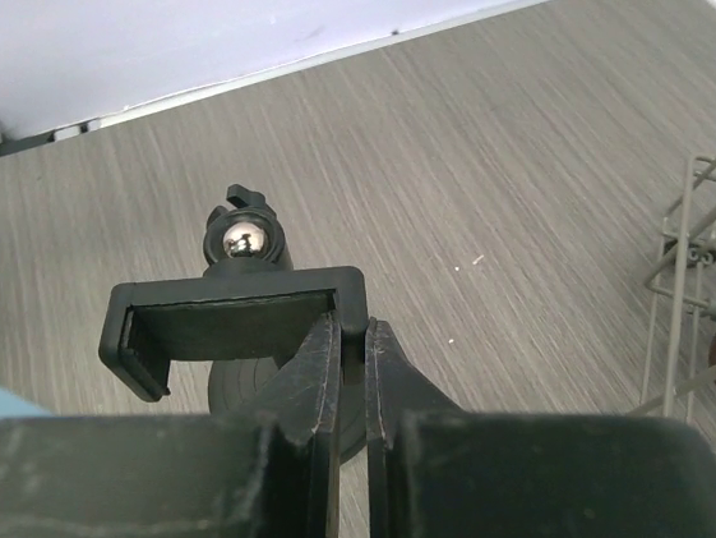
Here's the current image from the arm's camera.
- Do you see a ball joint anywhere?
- yep
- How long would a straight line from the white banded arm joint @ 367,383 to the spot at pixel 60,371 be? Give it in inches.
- I can't tell, because I don't see any white banded arm joint.
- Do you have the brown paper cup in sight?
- nope
